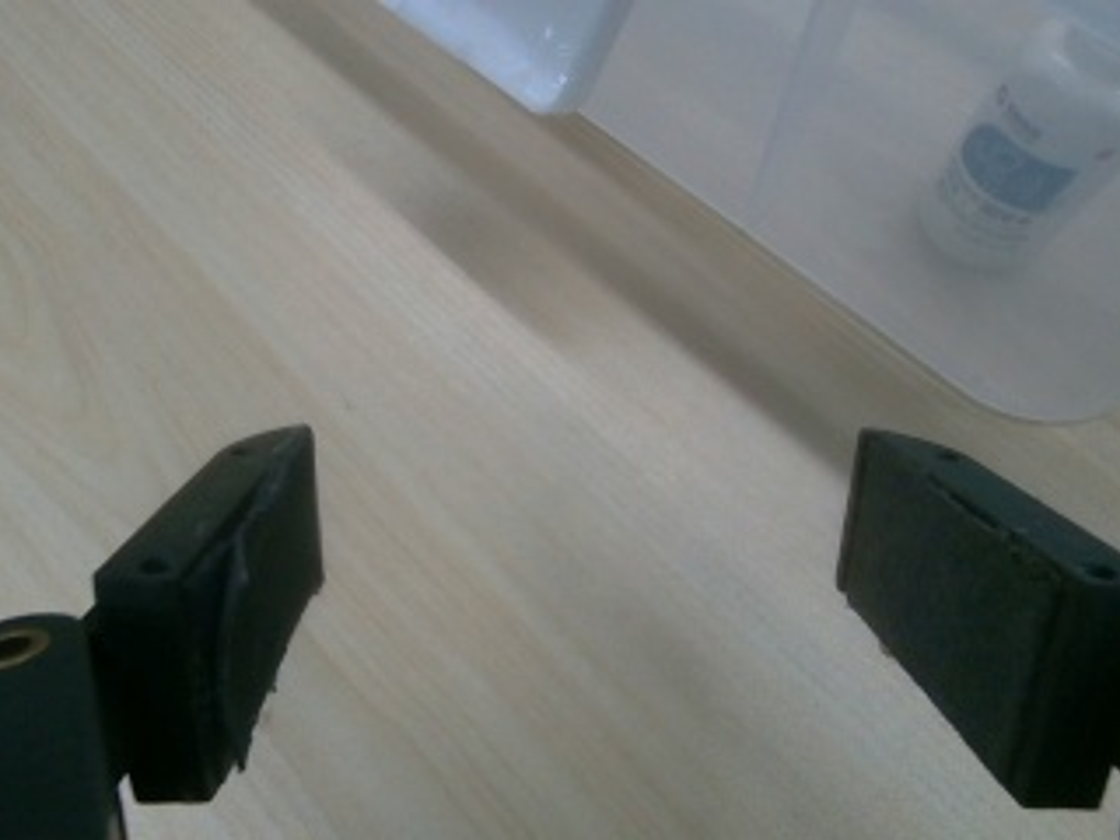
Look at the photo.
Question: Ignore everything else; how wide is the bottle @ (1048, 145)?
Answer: 27 mm

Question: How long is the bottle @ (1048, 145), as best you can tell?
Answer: 56 mm

